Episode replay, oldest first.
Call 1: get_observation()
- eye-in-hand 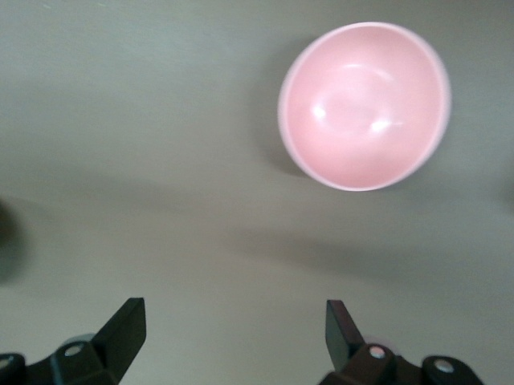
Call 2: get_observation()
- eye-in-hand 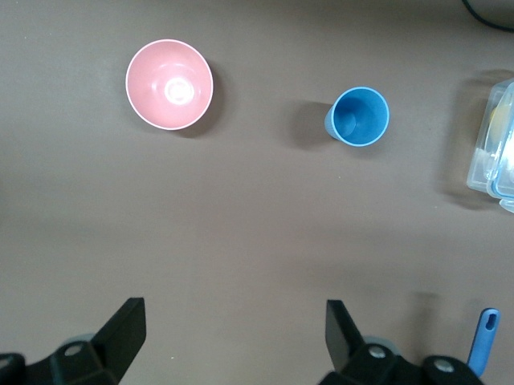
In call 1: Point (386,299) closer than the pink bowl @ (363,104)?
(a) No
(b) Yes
a
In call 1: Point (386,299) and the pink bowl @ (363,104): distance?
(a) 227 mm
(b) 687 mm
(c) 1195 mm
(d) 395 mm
a
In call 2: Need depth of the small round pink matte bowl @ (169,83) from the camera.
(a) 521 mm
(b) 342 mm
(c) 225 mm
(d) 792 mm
a
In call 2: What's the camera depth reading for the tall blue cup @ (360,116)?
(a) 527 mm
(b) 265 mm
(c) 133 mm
a
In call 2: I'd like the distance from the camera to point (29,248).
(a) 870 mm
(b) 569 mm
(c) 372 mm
b
